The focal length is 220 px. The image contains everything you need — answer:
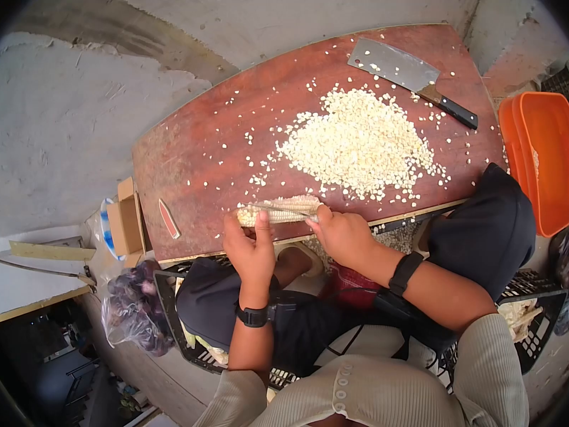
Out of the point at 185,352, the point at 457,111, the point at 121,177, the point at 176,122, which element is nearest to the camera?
the point at 457,111

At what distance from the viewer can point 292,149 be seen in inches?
16.19

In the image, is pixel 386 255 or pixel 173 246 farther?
pixel 173 246

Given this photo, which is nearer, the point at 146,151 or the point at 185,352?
the point at 146,151

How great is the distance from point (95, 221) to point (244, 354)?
1.736 metres

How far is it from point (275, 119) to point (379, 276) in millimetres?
348

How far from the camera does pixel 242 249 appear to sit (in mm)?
295

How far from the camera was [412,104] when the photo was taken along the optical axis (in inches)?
12.89

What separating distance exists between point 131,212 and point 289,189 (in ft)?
2.479

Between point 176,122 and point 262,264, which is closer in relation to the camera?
point 262,264

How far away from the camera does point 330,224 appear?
1.051 ft

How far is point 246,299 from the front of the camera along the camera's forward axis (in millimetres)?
313

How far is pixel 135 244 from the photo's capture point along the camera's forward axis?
81.2cm

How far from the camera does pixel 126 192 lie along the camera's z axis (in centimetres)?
75.9

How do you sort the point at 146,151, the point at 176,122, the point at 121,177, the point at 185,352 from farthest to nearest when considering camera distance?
the point at 121,177, the point at 185,352, the point at 146,151, the point at 176,122

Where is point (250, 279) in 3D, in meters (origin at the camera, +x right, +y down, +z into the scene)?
(-0.049, 0.096, 0.305)

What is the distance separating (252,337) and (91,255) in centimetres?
220.2

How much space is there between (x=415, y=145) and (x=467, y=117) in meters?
0.137

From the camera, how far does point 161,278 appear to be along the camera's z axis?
682mm

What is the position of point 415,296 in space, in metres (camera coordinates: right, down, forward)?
(0.186, 0.117, 0.250)

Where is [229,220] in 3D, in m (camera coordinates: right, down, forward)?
(-0.079, 0.010, 0.305)

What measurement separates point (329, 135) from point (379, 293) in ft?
0.938

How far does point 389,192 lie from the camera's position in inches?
14.60
